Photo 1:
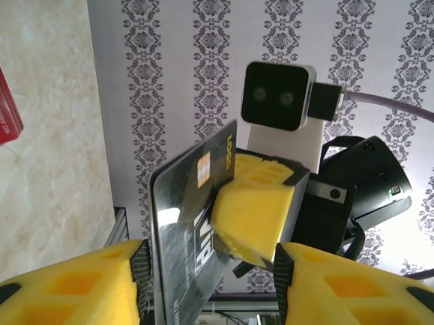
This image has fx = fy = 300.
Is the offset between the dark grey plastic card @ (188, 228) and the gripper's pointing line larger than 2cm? No
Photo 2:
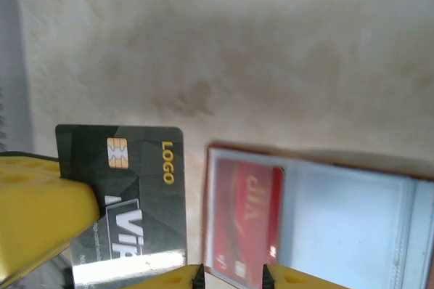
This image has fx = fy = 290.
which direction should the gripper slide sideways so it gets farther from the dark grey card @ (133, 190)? Right
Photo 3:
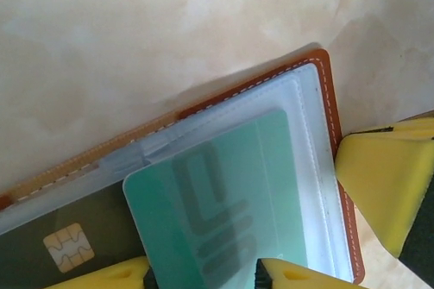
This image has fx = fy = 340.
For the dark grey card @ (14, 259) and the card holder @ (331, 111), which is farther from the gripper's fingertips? The card holder
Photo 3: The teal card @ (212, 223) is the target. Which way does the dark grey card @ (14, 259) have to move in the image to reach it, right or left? Right
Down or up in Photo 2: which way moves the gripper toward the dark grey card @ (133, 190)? Up
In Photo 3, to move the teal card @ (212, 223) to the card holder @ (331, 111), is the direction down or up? Up
